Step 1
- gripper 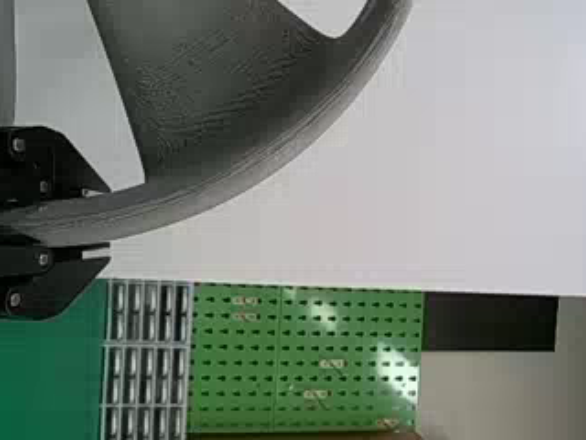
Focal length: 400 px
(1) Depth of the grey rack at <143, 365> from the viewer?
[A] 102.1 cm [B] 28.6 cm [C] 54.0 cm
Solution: A
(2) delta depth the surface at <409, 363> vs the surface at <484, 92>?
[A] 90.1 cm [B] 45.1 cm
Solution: A
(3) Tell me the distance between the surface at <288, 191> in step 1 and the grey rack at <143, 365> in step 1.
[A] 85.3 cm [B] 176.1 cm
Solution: A
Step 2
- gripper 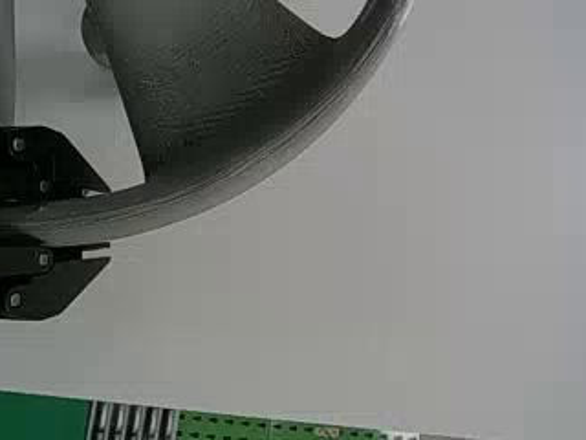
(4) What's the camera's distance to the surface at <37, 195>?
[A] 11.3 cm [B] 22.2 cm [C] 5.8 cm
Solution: A
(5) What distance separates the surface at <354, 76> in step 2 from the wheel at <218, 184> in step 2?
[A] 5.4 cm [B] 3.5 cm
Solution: A
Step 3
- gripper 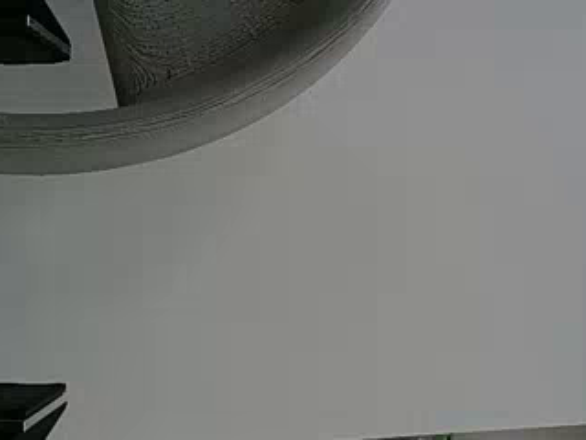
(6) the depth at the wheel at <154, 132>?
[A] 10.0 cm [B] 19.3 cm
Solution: A
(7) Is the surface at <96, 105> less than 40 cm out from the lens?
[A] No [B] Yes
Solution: B
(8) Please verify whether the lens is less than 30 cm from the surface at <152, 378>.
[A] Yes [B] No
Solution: A
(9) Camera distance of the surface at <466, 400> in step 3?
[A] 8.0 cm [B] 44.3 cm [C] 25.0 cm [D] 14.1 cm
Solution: C
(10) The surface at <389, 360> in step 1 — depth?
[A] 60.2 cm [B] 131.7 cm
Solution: B
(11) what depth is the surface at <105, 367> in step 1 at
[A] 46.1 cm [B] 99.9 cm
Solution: B
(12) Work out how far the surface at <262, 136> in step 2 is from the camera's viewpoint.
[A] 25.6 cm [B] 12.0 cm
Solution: B
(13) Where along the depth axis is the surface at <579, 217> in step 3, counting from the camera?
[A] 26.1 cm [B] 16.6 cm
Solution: A
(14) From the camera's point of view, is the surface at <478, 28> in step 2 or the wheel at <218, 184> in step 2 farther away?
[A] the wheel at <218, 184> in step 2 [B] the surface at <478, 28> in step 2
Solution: B
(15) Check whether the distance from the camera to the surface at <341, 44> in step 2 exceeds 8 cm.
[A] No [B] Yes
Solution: B
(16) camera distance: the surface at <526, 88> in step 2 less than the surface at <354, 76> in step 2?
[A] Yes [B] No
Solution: B
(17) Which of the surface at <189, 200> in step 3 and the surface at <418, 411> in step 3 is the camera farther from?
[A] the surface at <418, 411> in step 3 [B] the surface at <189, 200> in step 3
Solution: A
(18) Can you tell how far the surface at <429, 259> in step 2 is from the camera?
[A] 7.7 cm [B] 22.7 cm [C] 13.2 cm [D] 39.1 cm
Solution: D
